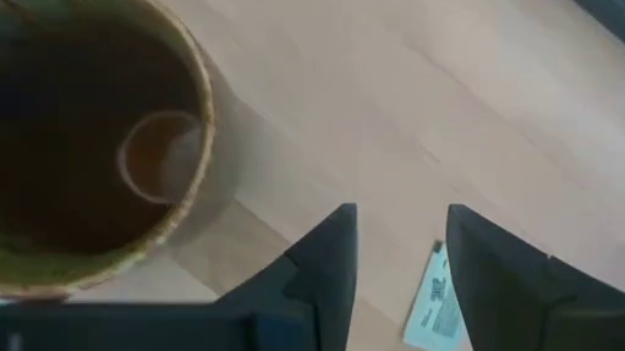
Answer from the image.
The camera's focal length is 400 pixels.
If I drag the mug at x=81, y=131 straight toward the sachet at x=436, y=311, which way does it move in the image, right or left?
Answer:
right
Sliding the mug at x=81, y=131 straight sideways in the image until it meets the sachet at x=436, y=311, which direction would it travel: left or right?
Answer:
right
